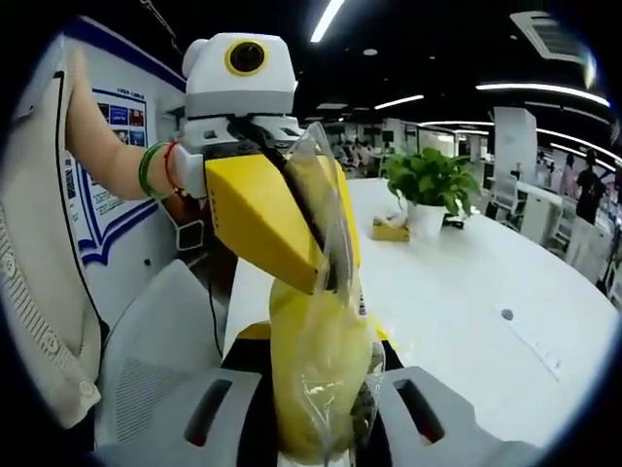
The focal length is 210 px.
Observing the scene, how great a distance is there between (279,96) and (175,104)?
10.154 feet

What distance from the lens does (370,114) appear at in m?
4.929

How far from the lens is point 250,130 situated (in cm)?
11.2

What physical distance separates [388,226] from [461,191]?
0.285 m

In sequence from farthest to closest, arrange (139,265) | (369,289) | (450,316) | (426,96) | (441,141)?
(441,141), (426,96), (139,265), (369,289), (450,316)

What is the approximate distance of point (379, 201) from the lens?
3.651ft

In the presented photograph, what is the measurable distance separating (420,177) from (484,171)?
469.7cm

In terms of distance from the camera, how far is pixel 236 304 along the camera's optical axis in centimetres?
43.5

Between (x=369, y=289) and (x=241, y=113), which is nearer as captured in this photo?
(x=241, y=113)

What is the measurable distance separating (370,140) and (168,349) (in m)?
5.996

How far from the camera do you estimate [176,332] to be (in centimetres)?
25.8

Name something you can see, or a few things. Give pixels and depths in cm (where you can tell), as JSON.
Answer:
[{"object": "poster wall", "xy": [107, 206]}, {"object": "potted plant", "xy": [428, 185], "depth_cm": 53.4}]

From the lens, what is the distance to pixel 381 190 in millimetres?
1393

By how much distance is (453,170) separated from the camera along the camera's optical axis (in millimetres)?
525

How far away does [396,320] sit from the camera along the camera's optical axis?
358 mm

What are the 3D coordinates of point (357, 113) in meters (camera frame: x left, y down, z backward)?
(-1.246, -3.268, -4.984)

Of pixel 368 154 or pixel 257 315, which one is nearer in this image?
pixel 257 315

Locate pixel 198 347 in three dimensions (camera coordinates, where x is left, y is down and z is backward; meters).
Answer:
(0.202, 0.209, -0.280)
